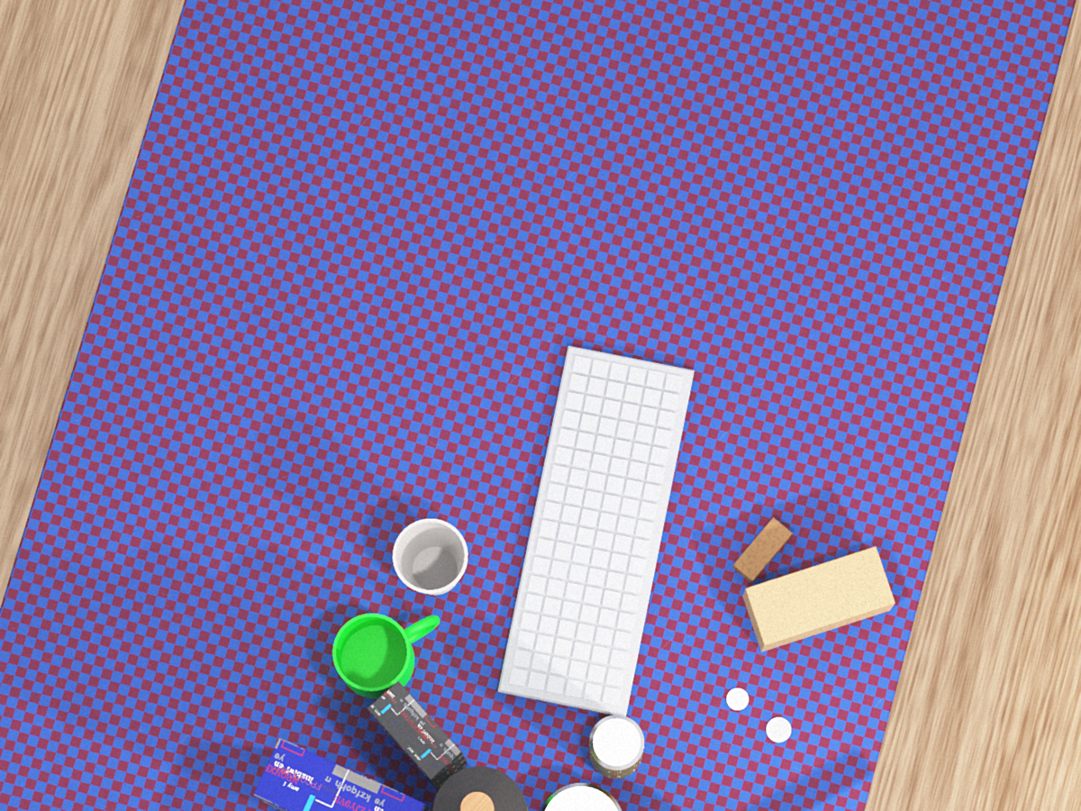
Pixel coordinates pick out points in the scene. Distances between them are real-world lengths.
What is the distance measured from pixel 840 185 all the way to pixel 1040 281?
31.64 inches

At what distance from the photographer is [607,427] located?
3.638 m

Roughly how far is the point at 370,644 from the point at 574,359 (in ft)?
1.160

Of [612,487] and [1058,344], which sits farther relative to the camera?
[1058,344]

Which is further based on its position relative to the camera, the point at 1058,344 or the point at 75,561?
the point at 1058,344

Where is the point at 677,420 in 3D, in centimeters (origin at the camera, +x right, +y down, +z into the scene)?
(13.9, 1.5, 364.1)

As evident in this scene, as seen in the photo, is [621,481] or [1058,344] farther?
[1058,344]

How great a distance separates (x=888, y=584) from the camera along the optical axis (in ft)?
11.668

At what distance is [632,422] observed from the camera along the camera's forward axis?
364.2 cm

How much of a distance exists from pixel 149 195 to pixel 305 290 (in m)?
0.190

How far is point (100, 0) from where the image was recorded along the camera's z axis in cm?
451.1

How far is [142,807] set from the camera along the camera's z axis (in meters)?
3.597

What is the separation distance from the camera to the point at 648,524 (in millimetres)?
3621

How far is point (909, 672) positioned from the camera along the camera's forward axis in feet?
14.284

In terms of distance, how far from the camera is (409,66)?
3722 mm

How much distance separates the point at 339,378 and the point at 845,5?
0.650 meters

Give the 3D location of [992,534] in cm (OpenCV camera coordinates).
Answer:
(54.9, 15.7, 438.1)
